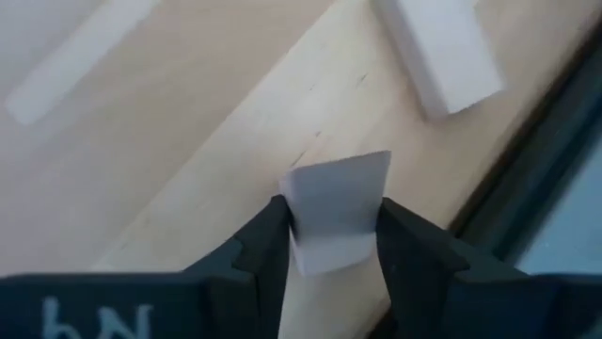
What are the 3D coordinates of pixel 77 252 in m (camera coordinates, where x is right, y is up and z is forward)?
(-0.079, -0.030, 0.106)

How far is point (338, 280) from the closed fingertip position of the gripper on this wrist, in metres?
0.031

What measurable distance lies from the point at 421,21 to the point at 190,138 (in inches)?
4.14

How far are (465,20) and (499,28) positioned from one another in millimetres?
28

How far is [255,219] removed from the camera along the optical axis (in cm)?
8.8

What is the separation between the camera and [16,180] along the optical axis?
10.4 cm

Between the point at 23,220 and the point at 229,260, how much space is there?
90 mm

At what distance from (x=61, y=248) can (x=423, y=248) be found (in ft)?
0.388

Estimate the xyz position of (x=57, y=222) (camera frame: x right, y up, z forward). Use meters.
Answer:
(-0.085, -0.019, 0.106)

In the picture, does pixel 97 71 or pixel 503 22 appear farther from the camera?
pixel 503 22

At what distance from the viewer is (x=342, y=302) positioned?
12.3 centimetres

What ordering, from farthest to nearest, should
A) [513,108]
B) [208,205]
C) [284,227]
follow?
[513,108] > [208,205] > [284,227]

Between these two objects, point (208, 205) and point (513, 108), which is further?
point (513, 108)

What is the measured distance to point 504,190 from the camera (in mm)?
125

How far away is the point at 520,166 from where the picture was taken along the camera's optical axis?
127 mm

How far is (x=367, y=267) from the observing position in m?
0.125

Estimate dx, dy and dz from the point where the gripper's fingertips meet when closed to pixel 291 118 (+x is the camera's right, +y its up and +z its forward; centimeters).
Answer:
(-1.4, 3.9, 1.3)

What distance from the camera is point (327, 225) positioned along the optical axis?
0.099 meters

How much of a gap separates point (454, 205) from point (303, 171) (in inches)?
3.28

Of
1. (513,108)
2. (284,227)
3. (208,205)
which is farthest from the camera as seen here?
(513,108)

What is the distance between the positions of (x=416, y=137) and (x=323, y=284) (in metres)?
0.073

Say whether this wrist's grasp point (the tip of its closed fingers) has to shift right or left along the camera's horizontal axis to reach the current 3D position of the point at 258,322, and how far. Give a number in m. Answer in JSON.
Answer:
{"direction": "left", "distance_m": 0.020}

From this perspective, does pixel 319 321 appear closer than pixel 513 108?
Yes

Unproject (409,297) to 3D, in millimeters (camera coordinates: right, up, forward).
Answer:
(28, -33, 77)

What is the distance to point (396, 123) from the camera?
130mm

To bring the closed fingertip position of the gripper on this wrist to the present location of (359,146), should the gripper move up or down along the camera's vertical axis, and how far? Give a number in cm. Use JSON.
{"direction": "up", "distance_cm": 2.8}

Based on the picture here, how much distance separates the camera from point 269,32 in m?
0.122
